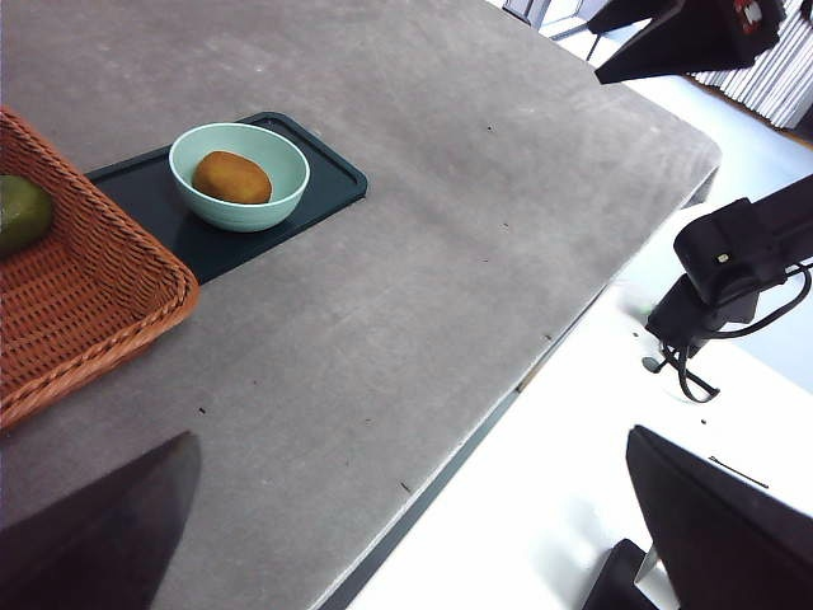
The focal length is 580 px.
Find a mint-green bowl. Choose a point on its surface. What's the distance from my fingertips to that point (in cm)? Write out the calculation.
Where the fingertips would meet: pixel (420, 444), depth ≈ 12.3 cm
Mint-green bowl: pixel (281, 159), depth ≈ 56.8 cm
Ahead = object depth - fingertip depth = 56.8 - 12.3 = 44.5 cm
Right of the fingertips ≈ -13.3 cm
Down from the fingertips ≈ -17.3 cm
Total distance = √(ahead² + right² + down²) = √(44.5² + (-13.3)² + (-17.3)²) = 49.6 cm
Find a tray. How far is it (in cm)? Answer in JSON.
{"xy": [140, 184], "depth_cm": 55.3}
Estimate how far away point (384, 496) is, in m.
0.417
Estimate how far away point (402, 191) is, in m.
0.656
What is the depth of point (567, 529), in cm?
43.4
